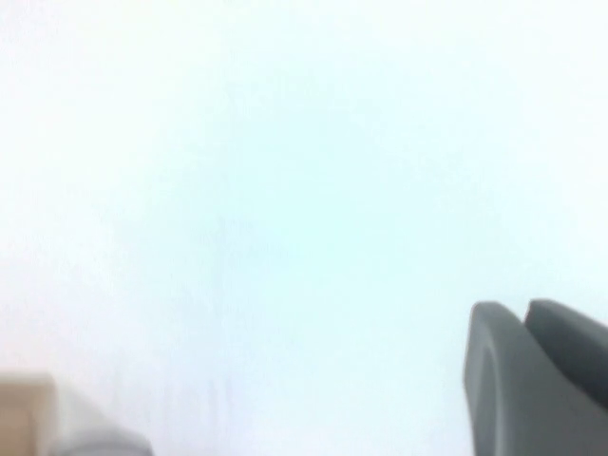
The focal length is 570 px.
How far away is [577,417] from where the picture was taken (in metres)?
0.07

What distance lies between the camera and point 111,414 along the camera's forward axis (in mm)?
626

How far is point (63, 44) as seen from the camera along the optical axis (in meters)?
0.57

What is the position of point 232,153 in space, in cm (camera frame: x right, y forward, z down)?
(-6.4, 57.5, -8.2)

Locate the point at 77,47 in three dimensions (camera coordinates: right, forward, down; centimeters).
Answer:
(-21.8, 57.5, -18.7)

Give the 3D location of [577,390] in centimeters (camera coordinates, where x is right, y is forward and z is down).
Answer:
(3.7, 7.7, 2.1)

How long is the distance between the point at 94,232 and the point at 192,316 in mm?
137

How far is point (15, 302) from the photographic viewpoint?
2.069 ft

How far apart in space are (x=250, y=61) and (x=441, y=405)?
390 mm

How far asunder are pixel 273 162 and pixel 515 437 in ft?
1.70

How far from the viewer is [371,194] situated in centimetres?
56.0

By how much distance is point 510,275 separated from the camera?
551 millimetres

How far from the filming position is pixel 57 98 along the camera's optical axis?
585mm

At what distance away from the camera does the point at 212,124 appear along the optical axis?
572 mm

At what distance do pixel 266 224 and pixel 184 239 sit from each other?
90 mm

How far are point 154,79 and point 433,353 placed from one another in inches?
15.39

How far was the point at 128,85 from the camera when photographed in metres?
0.57

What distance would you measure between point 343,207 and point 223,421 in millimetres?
262
